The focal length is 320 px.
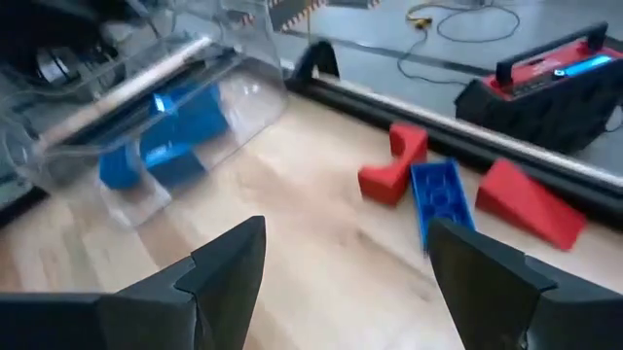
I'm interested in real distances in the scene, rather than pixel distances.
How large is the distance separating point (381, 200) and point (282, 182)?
9.4 centimetres

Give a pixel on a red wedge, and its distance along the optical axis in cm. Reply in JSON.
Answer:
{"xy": [531, 206], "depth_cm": 20.3}

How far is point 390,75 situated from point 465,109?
895 mm

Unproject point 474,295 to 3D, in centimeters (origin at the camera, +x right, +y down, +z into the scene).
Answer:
(4.0, 3.0, 7.8)

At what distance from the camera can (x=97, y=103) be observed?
49.9 centimetres

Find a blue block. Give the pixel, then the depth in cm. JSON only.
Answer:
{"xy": [438, 198], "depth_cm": 21.7}

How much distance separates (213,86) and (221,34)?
149mm

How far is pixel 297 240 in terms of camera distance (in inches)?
9.65

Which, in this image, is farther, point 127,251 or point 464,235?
point 127,251

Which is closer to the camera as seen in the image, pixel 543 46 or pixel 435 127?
pixel 435 127

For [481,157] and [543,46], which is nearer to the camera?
[481,157]

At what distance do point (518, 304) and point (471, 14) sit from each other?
2.468 meters

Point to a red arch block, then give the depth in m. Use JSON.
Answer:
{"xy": [394, 165], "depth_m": 0.233}

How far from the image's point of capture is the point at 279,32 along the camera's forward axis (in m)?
2.511

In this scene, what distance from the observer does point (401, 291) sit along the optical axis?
20.1 cm

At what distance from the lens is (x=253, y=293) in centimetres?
9.0

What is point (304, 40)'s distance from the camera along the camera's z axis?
2324mm

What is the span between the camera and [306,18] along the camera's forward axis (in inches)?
100.00

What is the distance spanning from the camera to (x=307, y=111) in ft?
1.149

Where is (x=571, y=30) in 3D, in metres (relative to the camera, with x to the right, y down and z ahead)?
(1.389, -0.792, 1.687)
